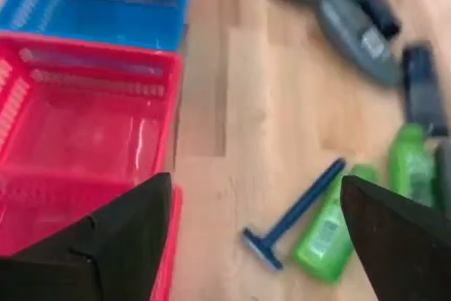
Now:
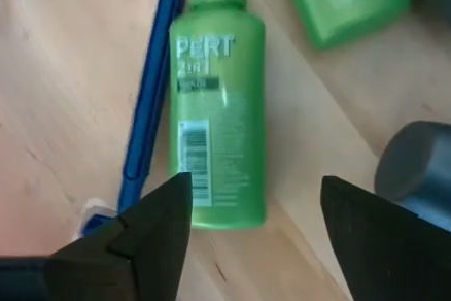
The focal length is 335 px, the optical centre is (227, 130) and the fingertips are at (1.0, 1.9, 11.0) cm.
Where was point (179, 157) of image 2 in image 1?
[320, 229]
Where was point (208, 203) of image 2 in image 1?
[320, 255]
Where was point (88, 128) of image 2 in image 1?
[266, 188]
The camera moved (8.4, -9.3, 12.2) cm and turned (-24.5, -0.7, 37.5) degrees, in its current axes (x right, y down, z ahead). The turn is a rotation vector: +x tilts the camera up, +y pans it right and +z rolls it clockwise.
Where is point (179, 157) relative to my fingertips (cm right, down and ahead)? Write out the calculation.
In image 1: (320, 229)
Lens distortion: small
With the camera's turn undone = (320, 229) rotated by (24.5, 0.7, -37.5) degrees = (320, 14)
Shift in y = 14 − 157 = -143 px
Pixels from centre = 14 − 130 = -116 px
Depth = (focal length × move down − pixels from centre × move ahead) ÷ shift = (335 × (-9.3) − (-116) × 12.2) ÷ (-143) = (-3115.5 − (-1415.2)) ÷ (-143) = -1700.3 ÷ (-143) = 11.9 cm
Right of the camera = (x − centre x) × depth ÷ focal length = (179 − 227) × 11.9 ÷ 335 = -1.7 cm
Down from the camera = (y − centre y) × depth ÷ focal length = (157 − 130) × 11.9 ÷ 335 = 1.0 cm
From the fingertips = (right, down, depth) − fingertips = (-1.7, 1.0, 11.9) − (1.0, 1.9, 11.0) = (-2.7, -0.9, 0.9) cm
Is that point where the fingertips would close? maybe
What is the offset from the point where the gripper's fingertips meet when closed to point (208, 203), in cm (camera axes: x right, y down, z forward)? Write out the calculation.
In image 1: (320, 255)
Lens distortion: small
With the camera's turn undone = (320, 255) rotated by (24.5, 0.7, -37.5) degrees = (333, 35)
Shift in y = 35 − 203 = -168 px
Pixels from centre = 35 − 130 = -95 px
Depth = (focal length × move down − pixels from centre × move ahead) ÷ shift = (335 × (-9.3) − (-95) × 12.2) ÷ (-168) = (-3115.5 − (-1159)) ÷ (-168) = -1956.5 ÷ (-168) = 11.6 cm
Right of the camera = (x − centre x) × depth ÷ focal length = (208 − 227) × 11.6 ÷ 335 = -0.7 cm
Down from the camera = (y − centre y) × depth ÷ focal length = (203 − 130) × 11.6 ÷ 335 = 2.5 cm
From the fingertips = (right, down, depth) − fingertips = (-0.7, 2.5, 11.6) − (1.0, 1.9, 11.0) = (-1.7, 0.6, 0.6) cm
Is that point where the fingertips would close? yes
